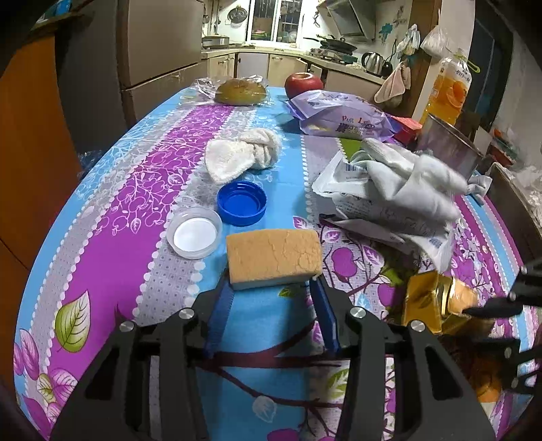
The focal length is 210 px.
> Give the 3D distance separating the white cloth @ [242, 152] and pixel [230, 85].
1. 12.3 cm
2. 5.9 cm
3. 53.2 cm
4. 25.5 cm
4. 25.5 cm
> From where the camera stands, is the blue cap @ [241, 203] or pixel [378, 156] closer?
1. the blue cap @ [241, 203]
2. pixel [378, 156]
2. pixel [378, 156]
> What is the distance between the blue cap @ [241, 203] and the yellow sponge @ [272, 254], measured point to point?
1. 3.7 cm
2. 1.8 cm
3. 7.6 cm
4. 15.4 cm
3. 7.6 cm
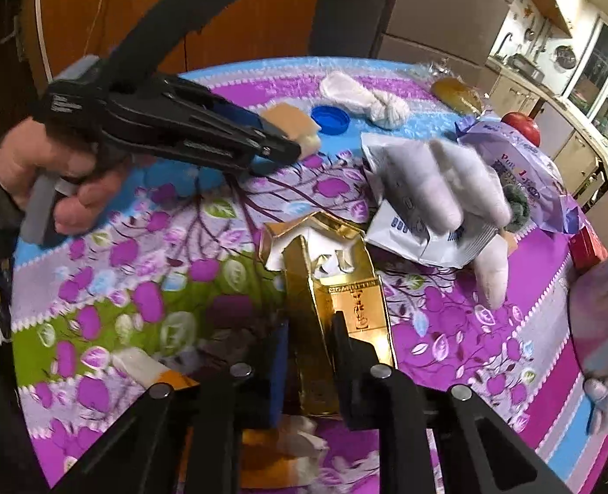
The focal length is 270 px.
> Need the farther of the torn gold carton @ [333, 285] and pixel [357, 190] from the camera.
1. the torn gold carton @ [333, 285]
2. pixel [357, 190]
2. pixel [357, 190]
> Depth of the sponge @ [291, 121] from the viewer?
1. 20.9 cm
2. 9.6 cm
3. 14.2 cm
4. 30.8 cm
1. 20.9 cm
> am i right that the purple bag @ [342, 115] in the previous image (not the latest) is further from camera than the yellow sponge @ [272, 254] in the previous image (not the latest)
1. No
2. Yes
2. Yes
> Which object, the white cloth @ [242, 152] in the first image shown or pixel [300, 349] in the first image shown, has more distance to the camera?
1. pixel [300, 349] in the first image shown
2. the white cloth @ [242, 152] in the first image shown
2. the white cloth @ [242, 152] in the first image shown
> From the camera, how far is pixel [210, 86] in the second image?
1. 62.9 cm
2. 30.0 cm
2. 30.0 cm
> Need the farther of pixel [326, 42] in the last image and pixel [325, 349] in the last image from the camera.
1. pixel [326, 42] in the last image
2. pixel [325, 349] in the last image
1. pixel [326, 42] in the last image
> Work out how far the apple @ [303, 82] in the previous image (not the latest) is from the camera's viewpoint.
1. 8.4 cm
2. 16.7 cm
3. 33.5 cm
3. 33.5 cm
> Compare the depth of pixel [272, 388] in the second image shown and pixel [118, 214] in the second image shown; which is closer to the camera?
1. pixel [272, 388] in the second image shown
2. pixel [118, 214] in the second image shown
1. pixel [272, 388] in the second image shown
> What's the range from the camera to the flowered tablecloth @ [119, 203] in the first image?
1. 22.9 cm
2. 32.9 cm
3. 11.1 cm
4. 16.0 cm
4. 16.0 cm
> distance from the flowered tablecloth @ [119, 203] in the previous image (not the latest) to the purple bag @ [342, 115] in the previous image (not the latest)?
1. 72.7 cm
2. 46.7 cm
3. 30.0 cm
3. 30.0 cm
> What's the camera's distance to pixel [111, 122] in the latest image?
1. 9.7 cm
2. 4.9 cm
1. 9.7 cm
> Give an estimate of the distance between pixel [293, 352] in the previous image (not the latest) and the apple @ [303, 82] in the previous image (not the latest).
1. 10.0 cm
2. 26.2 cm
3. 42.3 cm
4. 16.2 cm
3. 42.3 cm
